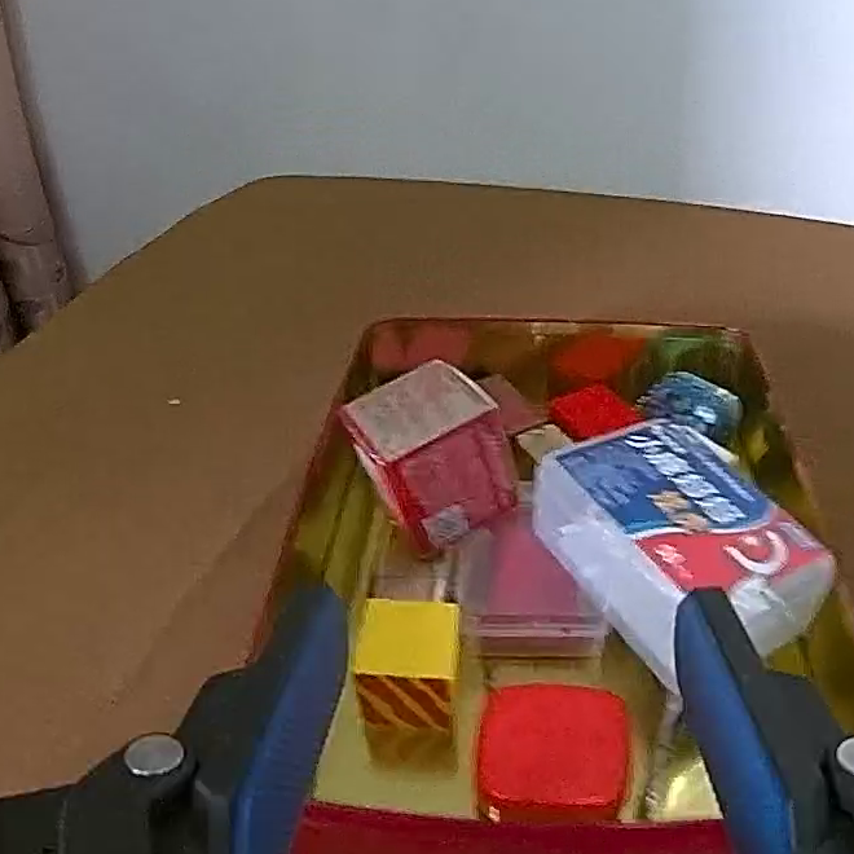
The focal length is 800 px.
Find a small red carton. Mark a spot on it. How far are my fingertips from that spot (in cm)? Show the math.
Where the fingertips would meet: pixel (517, 587), depth ≈ 13.1 cm
Small red carton: pixel (431, 443), depth ≈ 25.2 cm
Forward = object depth − fingertip depth = 25.2 − 13.1 = 12.1 cm
Right of the fingertips ≈ -2.8 cm
Down from the fingertips ≈ -1.4 cm
Distance = √(forward² + right² + down²) = √(12.1² + (-2.8)² + (-1.4)²) = 12.5 cm
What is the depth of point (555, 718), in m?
0.219
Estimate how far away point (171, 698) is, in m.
0.233
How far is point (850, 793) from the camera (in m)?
0.070
